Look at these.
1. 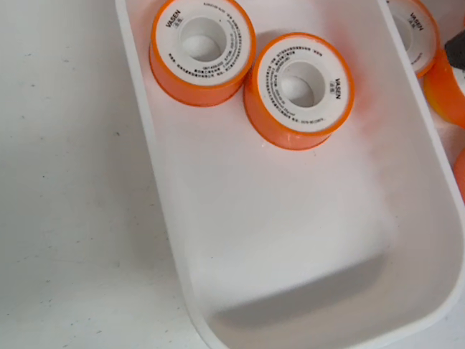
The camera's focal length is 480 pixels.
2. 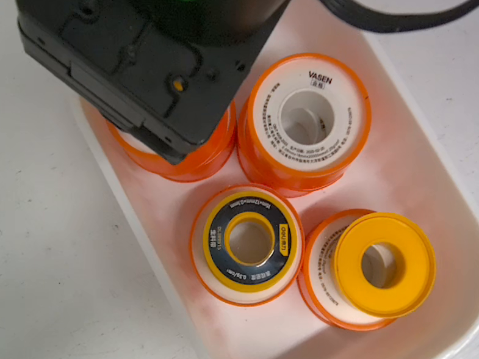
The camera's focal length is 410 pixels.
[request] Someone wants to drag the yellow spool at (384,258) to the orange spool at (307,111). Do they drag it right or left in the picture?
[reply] left
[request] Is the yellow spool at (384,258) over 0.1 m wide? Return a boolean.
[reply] false
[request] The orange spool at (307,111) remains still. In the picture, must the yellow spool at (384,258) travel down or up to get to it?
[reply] up
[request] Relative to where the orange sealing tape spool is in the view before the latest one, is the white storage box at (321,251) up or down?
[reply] down
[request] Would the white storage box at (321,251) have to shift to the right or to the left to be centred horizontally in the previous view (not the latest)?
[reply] left
